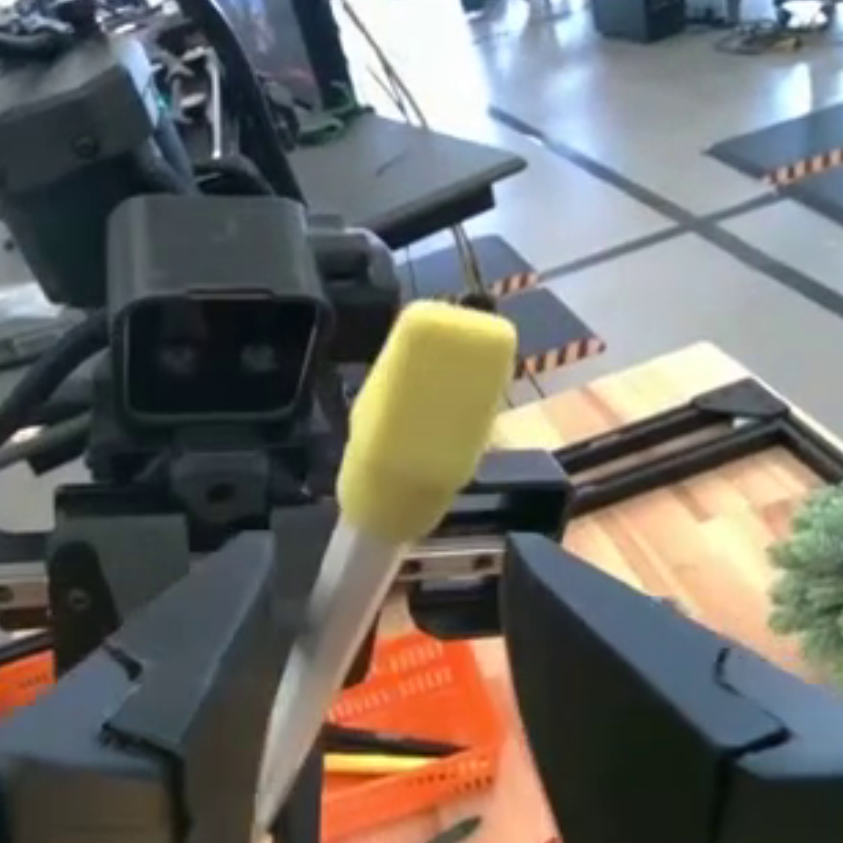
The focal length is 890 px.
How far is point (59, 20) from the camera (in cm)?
23.9
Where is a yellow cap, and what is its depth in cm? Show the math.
Position in the image: (440, 372)
Opposite edges: (359, 399), (486, 443)
Size in pixels = sqrt((486 - 359)**2 + (443 - 399)**2) = 134 px
True size ~ 1.4 cm
Depth = focal length * true size / size in pixels = 890 * 1.4 / 134 = 9.3 cm
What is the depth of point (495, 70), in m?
5.06
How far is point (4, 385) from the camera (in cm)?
116.1
